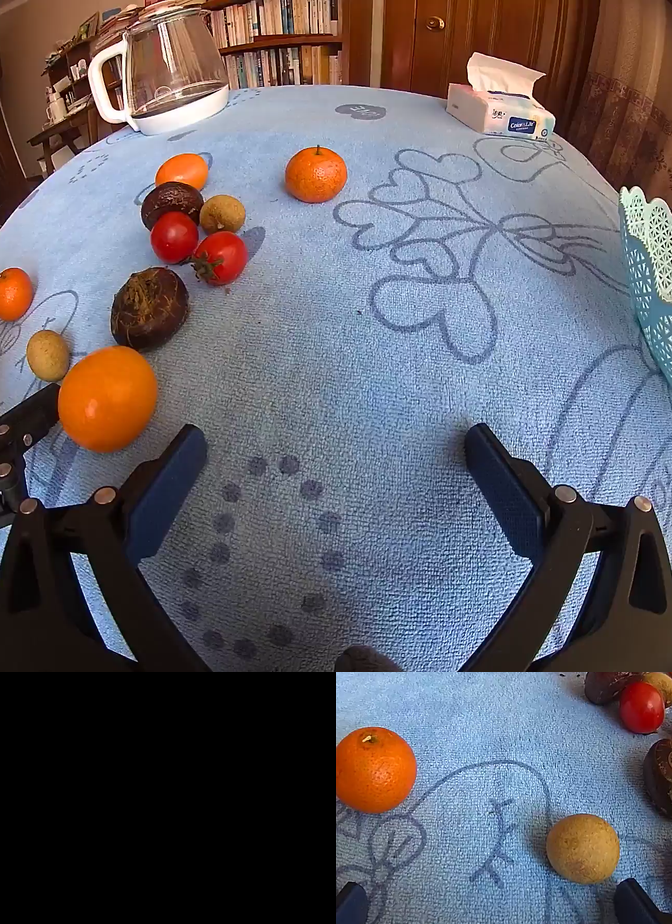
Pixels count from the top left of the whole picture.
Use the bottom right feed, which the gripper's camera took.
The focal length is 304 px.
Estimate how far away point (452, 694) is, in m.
0.180
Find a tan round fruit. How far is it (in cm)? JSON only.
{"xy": [582, 847], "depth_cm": 10.1}
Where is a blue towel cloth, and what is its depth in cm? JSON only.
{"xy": [443, 680], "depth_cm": 19.0}
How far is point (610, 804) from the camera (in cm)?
13.4
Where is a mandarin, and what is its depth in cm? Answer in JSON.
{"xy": [373, 769], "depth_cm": 11.4}
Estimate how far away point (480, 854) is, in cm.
12.0
